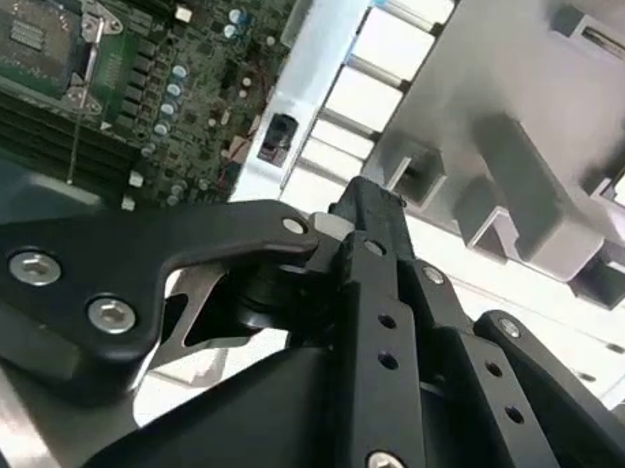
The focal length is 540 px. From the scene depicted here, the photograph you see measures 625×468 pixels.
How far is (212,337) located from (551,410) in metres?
0.068

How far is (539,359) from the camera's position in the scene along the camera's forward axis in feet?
0.355

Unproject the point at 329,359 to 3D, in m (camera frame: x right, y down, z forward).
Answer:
(0.003, 0.020, 0.087)

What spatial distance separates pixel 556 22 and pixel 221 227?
0.297 meters

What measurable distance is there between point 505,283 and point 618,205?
10.3 centimetres

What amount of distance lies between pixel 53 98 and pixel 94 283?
32.1cm

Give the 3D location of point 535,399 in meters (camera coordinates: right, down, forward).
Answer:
(0.044, 0.032, 0.103)

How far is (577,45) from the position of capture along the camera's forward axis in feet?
1.057

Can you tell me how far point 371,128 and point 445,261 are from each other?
0.123 meters

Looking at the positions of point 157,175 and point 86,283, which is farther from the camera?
point 157,175

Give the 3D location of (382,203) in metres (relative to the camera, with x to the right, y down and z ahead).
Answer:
(0.020, -0.009, 0.155)

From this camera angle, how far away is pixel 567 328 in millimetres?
444

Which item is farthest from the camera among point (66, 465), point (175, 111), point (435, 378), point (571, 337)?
point (571, 337)

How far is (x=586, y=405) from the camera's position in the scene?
9.8 cm

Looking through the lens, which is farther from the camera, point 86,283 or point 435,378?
point 435,378

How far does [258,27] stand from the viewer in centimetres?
32.1

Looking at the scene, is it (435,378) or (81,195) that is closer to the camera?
(435,378)

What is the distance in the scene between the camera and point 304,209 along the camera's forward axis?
0.403 meters

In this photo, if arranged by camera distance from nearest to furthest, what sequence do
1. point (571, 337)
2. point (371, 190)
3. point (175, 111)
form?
point (371, 190), point (175, 111), point (571, 337)

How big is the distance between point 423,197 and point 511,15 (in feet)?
0.393

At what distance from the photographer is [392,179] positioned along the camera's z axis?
0.338m

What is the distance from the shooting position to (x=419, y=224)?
403 millimetres

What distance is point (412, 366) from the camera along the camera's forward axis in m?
0.084
